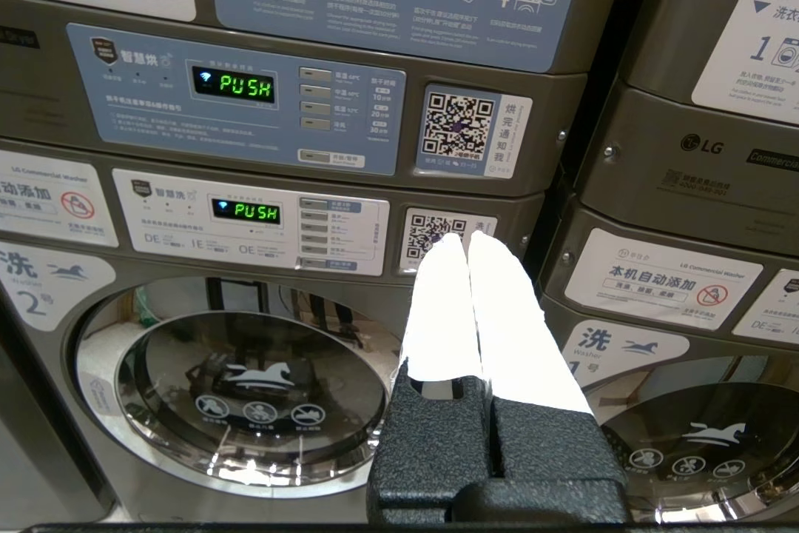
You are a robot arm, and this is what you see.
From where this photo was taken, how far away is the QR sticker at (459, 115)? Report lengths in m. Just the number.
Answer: 0.45
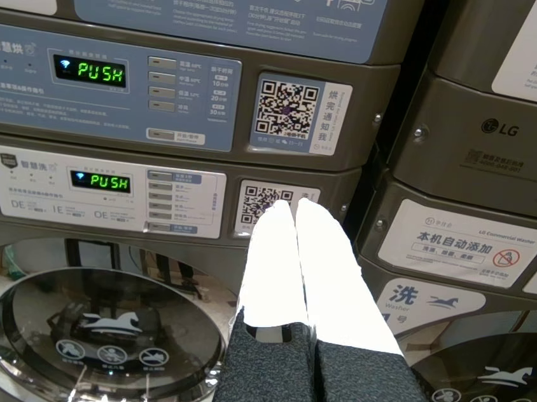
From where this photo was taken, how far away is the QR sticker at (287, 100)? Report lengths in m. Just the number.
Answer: 0.44
